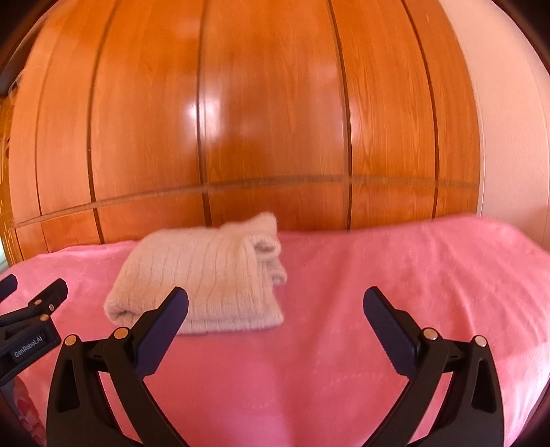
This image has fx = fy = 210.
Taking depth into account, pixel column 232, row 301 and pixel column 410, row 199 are 68.1 centimeters apart.
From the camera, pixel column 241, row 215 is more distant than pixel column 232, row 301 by 34.0 centimeters.
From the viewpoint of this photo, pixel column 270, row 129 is 49.4 centimeters away.
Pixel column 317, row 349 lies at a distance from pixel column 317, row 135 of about 49.9 centimeters.
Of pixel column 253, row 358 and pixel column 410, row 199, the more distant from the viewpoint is pixel column 410, row 199.
